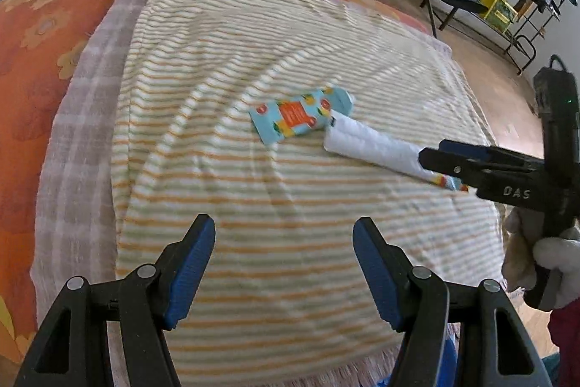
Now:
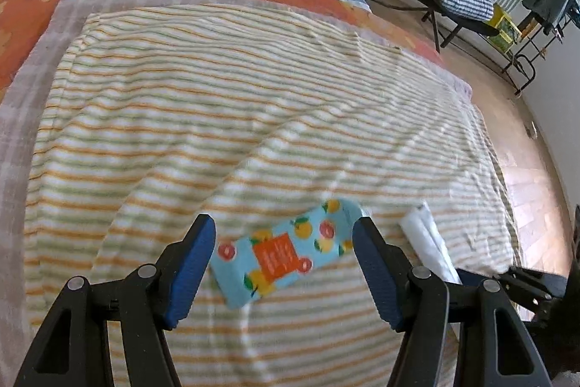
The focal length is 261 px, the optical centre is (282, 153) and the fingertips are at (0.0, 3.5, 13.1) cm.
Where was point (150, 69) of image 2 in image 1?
[204, 22]
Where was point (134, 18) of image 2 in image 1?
out of view
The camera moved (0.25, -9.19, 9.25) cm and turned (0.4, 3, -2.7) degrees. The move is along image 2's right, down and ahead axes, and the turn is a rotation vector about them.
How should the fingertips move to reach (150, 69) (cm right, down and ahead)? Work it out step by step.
In image 1: (204, 22)
Lens distortion: too large to triangulate
Depth ≈ 17.4 cm
Right of the camera ≈ -10.1 cm
Down from the camera ≈ -6.4 cm
Offset = (right, down, depth) - fingertips = (-10.1, -6.4, 17.4) - (0.0, 3.5, 13.1) = (-10.1, -9.9, 4.3) cm
Would the fingertips close on that exact spot? no
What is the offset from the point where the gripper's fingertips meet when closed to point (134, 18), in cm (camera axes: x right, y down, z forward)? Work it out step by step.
In image 1: out of view, so can't triangulate
Depth ≈ 19.1 cm
Right of the camera ≈ -13.8 cm
Down from the camera ≈ -12.6 cm
Offset = (right, down, depth) - fingertips = (-13.8, -12.6, 19.1) - (0.0, 3.5, 13.1) = (-13.8, -16.1, 6.0) cm
Would the fingertips close on that exact spot? no
